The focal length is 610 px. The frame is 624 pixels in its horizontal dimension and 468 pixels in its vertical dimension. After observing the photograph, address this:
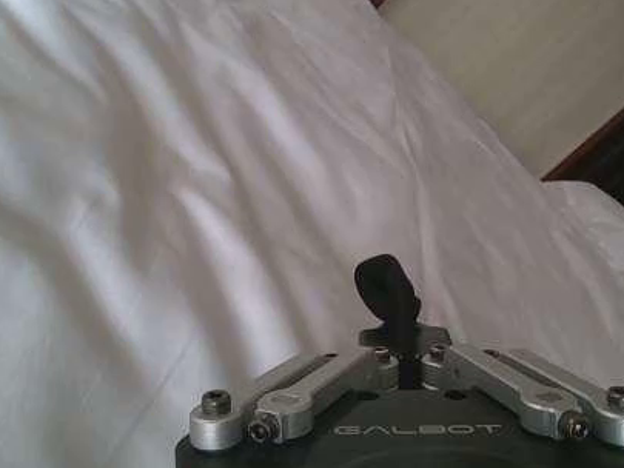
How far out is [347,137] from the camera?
472 mm

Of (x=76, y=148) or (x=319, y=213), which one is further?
(x=319, y=213)

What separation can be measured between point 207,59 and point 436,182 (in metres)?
0.28

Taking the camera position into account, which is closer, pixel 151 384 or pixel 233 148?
pixel 151 384

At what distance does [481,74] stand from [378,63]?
2.86 meters

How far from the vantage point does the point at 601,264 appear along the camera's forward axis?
1014 mm

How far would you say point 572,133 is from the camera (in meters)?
3.57

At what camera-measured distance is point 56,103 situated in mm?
241

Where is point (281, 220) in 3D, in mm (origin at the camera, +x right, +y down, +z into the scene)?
(-16, -7, 321)

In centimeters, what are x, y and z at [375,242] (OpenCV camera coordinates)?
(4.0, 0.5, 37.8)

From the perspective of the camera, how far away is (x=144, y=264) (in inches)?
8.63

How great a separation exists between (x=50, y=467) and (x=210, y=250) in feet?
0.37

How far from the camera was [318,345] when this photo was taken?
253 mm

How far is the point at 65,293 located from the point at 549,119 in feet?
12.28

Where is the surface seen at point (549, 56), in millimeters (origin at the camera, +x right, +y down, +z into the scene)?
(1371, -1030, 3352)

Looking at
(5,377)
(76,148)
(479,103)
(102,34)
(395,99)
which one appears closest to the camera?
(5,377)

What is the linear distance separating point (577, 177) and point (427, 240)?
139.58 inches

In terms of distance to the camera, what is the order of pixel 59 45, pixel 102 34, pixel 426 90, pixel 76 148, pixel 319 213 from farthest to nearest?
pixel 426 90, pixel 319 213, pixel 102 34, pixel 59 45, pixel 76 148

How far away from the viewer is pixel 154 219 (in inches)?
9.50

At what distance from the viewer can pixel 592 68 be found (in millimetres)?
3375

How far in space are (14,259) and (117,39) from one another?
18.1 centimetres

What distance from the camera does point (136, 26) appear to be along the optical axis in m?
0.35

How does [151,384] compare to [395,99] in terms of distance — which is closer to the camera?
[151,384]
